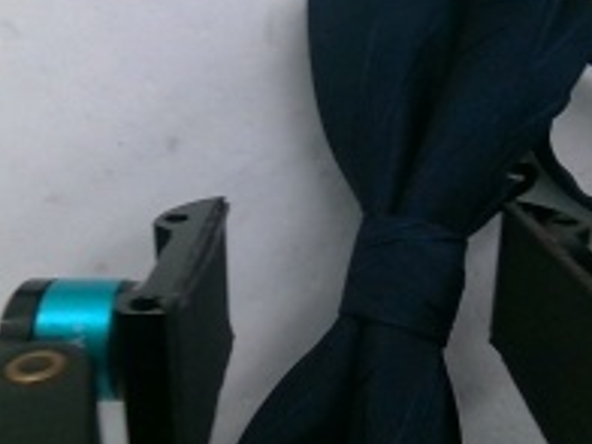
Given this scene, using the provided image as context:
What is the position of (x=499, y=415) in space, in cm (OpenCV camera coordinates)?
(3.6, 3.4, 11.6)

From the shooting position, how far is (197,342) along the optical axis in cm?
7.9

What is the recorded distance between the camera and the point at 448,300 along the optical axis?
8.7cm

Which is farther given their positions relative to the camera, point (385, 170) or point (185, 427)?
point (385, 170)

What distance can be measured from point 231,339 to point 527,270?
2.13 inches

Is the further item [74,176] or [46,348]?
[74,176]

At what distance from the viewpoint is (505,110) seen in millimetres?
99

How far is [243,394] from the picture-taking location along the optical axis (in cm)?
12.0

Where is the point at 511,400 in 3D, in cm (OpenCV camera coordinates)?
(3.8, 3.2, 11.6)

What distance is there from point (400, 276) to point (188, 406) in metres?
0.035

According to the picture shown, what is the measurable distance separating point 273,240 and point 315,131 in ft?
0.074

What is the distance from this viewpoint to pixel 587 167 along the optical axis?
0.121 metres

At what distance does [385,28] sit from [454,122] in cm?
2.1

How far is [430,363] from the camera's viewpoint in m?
0.086

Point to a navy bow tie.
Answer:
(424, 252)

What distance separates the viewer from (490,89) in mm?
100

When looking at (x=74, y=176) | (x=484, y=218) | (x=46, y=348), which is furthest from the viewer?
(x=74, y=176)

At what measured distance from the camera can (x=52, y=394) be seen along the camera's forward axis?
0.060m
